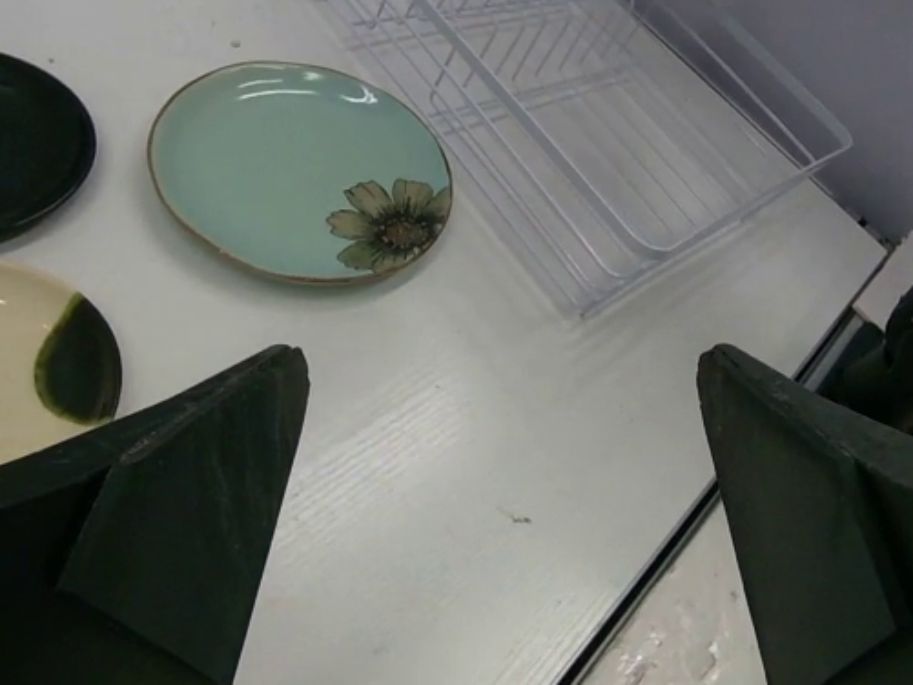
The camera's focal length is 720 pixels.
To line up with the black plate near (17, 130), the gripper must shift left.
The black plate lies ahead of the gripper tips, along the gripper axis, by two hundred fifty millimetres.
